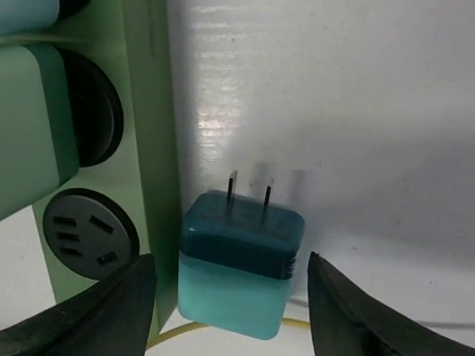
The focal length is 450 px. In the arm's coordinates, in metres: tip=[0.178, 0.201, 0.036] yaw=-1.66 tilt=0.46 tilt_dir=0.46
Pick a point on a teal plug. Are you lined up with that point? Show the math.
Teal plug: pixel (240, 242)
Where the gripper would land: (235, 255)
Gap right in the image: about 0.002 m
Gap up in the image: about 0.005 m
Image right, in the arm's axes = (cos(yaw), sin(yaw)) = (cos(-1.66), sin(-1.66)) = (-0.089, -0.996)
Image up, in the arm's axes = (-sin(yaw), cos(yaw)) = (0.996, -0.089)
Move = gap right * image right + gap up * image up = 0.002 * (-0.089, -0.996) + 0.005 * (0.996, -0.089) = (0.005, -0.002) m
Goal = tip + move = (0.178, 0.201) + (0.005, -0.002) = (0.183, 0.199) m
Length of the move = sqrt(0.005^2 + (-0.002)^2) = 0.005 m
Lined up (within 0.02 m)? 0.005 < 0.02, so yes
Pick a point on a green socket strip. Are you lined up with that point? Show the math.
Green socket strip: pixel (120, 31)
Where the gripper would land: (235, 255)
Gap right in the image: about -0.031 m
Gap up in the image: about 0.073 m
Image right, in the arm's axes = (cos(yaw), sin(yaw)) = (cos(-1.66), sin(-1.66)) = (-0.089, -0.996)
Image up, in the arm's axes = (-sin(yaw), cos(yaw)) = (0.996, -0.089)
Move = gap right * image right + gap up * image up = -0.031 * (-0.089, -0.996) + 0.073 * (0.996, -0.089) = (0.075, 0.024) m
Goal = tip + move = (0.178, 0.201) + (0.075, 0.024) = (0.253, 0.225) m
Length of the move = sqrt(0.075^2 + 0.024^2) = 0.079 m
Lined up (within 0.02 m)? 0.079 >= 0.02, so no
